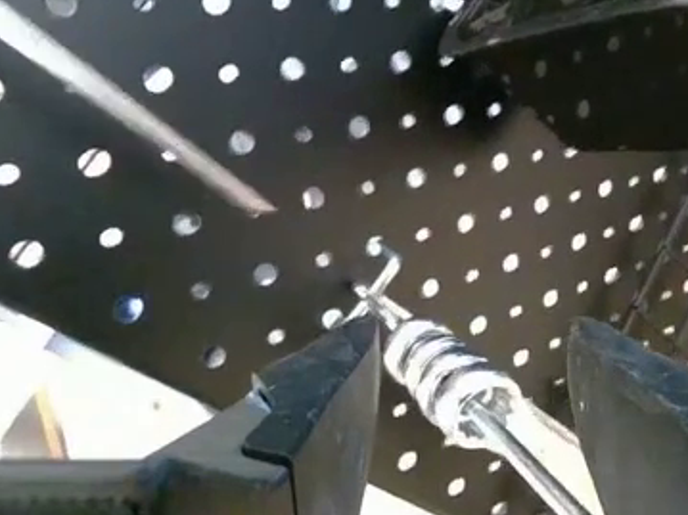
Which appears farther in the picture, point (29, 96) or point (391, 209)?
point (391, 209)

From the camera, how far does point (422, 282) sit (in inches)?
7.96

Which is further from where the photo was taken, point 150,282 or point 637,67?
point 150,282

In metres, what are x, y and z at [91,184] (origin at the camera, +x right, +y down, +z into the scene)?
(-0.059, -0.017, 0.151)

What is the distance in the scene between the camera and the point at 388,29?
0.608ft

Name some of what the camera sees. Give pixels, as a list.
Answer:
- wrench [445, 385]

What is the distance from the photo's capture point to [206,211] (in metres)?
0.165

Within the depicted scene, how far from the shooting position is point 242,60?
0.543 feet

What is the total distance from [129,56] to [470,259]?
0.398 feet

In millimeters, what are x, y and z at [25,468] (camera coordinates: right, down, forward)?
(-20, 13, 41)

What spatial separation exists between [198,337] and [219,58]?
0.073 meters

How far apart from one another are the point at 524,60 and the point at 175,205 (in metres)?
0.099

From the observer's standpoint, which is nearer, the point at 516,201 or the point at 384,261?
the point at 384,261

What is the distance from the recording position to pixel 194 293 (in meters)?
0.168

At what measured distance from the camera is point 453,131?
202 millimetres

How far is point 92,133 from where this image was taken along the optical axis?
150 mm

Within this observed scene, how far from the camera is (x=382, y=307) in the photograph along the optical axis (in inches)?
7.54

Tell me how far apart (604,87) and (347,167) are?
0.075 m
